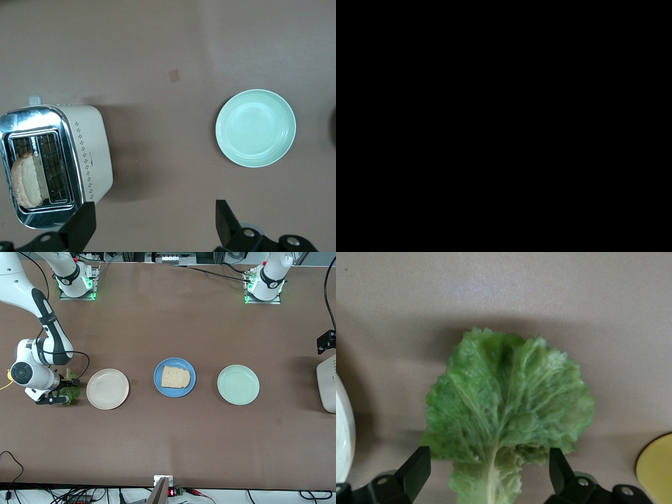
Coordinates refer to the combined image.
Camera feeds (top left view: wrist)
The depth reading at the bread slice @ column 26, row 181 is 37 centimeters.
